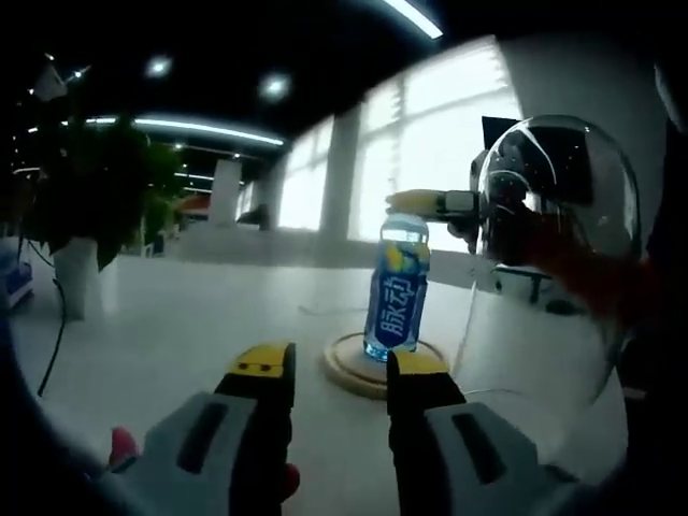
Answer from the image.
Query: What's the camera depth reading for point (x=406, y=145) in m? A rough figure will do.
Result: Roughly 1.9 meters from the viewpoint.
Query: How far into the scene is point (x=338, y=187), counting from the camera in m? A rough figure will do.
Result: 2.7 meters, roughly.
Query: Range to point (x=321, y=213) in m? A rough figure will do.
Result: Somewhere near 2.9 meters.
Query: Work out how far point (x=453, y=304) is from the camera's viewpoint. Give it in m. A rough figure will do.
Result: It's roughly 0.6 meters from the lens.
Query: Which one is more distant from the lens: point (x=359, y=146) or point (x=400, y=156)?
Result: Point (x=359, y=146), it's more distant.
